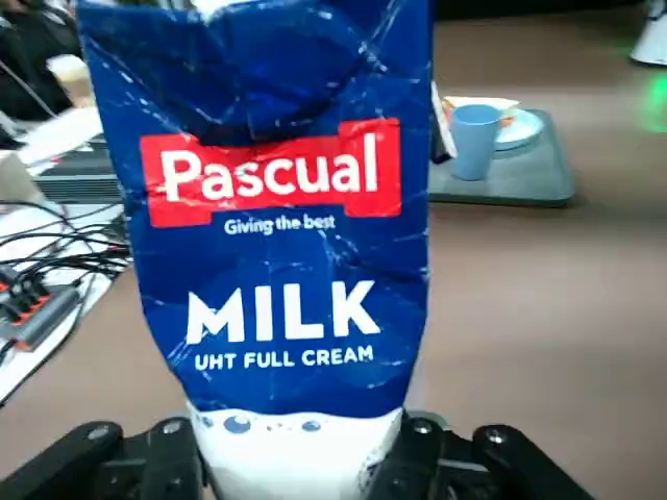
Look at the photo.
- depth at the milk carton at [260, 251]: 8.2 cm.
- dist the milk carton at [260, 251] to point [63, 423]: 47.0 cm.
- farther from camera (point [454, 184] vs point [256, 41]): Point [454, 184].
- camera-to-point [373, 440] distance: 9.1 cm.
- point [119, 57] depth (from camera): 7.3 cm.
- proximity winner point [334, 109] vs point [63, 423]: Point [334, 109].
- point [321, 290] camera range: 8.3 cm.
